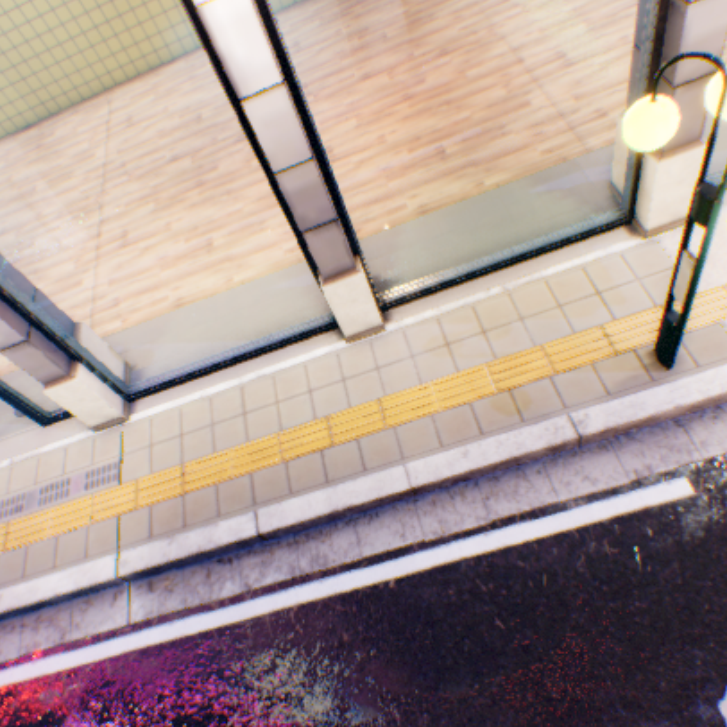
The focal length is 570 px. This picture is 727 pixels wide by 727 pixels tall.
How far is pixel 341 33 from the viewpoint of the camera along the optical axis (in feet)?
30.7

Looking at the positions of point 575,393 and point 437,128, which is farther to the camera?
point 437,128

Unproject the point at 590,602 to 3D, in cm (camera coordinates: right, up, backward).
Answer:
(161, -172, -407)

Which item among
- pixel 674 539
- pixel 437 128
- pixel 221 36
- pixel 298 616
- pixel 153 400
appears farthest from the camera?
pixel 437 128

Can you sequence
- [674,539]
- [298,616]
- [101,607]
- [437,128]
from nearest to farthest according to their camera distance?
[674,539] → [298,616] → [101,607] → [437,128]

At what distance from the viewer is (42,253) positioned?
8281 mm

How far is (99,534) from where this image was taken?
5227 millimetres

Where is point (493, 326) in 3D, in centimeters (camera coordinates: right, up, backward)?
(118, 32, -540)

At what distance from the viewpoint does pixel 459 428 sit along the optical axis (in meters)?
4.89

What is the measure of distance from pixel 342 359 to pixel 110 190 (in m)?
5.41

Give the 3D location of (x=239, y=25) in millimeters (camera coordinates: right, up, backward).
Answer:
(-731, 1943, -3449)

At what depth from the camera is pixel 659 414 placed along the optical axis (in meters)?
4.56

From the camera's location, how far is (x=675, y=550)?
4133mm

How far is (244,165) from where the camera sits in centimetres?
806

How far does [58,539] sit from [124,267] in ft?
12.2

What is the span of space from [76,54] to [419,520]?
10023 mm

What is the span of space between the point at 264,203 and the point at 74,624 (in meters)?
5.27

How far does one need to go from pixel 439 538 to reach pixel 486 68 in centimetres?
610

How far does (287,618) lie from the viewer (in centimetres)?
454

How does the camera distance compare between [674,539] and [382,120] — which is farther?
[382,120]

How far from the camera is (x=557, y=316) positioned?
208 inches

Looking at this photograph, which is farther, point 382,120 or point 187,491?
point 382,120

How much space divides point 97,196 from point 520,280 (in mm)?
6589
